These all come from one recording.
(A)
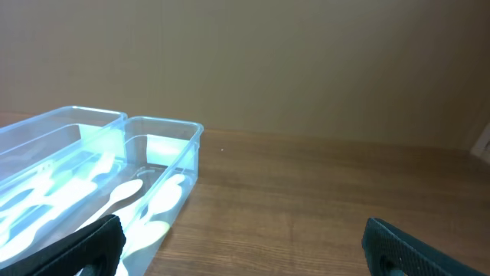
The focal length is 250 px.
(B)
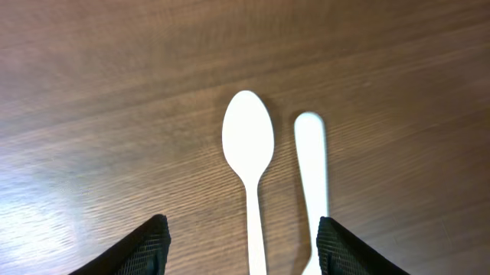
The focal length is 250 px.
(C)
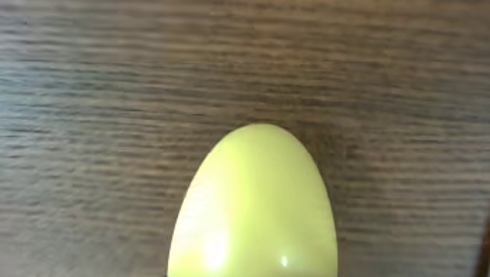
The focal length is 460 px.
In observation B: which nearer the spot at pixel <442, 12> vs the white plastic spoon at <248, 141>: the white plastic spoon at <248, 141>
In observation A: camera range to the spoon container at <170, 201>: 353mm
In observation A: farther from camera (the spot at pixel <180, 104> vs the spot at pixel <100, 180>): the spot at pixel <180, 104>
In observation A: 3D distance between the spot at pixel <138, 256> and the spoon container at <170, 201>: 86mm
